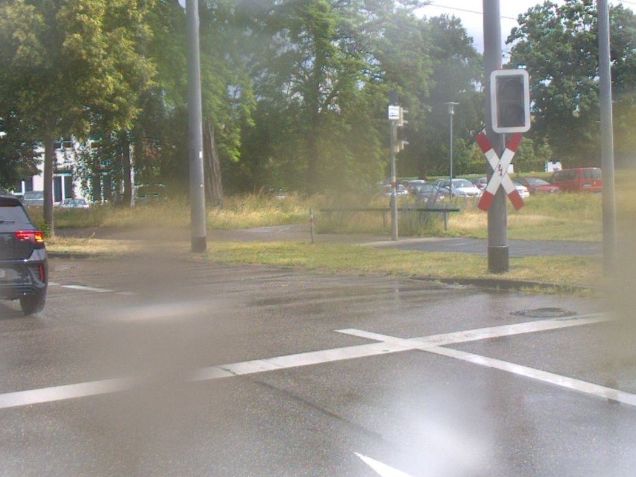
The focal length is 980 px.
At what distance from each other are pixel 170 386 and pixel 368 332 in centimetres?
326

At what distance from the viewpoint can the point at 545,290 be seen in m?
13.9

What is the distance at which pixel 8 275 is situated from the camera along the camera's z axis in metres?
11.6

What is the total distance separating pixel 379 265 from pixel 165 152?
2810 cm

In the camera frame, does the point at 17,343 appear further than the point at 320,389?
Yes

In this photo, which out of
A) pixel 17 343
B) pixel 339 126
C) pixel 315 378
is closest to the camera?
pixel 315 378

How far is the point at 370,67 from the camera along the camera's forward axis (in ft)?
135

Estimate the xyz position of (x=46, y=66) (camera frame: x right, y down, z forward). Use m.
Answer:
(-6.93, -4.19, 25.03)

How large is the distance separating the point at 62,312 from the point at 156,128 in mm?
33076

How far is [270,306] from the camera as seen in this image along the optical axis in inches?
512

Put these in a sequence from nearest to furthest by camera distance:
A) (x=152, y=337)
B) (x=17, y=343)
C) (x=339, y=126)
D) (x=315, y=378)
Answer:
(x=315, y=378) < (x=152, y=337) < (x=17, y=343) < (x=339, y=126)

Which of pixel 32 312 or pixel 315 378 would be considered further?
pixel 32 312

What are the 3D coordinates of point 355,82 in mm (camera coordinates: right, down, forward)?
(1882, -7398, 48431)

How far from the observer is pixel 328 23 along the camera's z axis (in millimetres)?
38597

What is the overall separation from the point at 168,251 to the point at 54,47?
8.28 meters

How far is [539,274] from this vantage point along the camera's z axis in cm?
1529

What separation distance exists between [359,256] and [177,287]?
6261 mm

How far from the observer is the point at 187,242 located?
88.0 ft

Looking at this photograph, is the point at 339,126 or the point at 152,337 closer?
the point at 152,337

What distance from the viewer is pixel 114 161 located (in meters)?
47.1

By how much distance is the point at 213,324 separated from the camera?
11.3 meters

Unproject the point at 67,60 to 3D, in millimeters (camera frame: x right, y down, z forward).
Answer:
(-6795, -4593, 26527)

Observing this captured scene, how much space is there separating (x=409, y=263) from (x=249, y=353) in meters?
9.81
